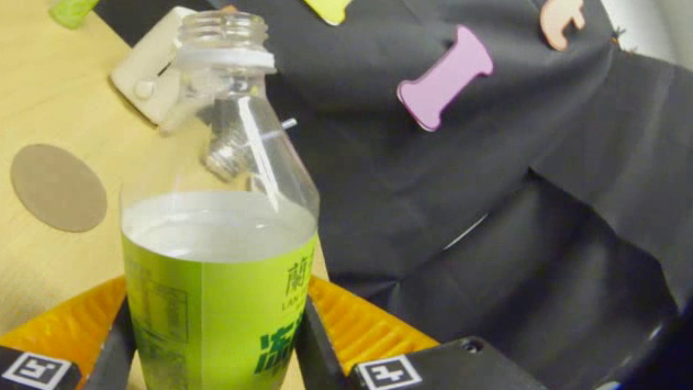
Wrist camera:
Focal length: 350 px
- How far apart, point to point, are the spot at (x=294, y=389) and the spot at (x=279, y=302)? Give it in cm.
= 32.4
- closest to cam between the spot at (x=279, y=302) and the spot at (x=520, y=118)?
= spot at (x=279, y=302)
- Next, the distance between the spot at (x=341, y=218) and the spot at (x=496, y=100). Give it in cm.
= 59.4
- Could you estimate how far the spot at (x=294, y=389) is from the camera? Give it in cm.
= 34.0
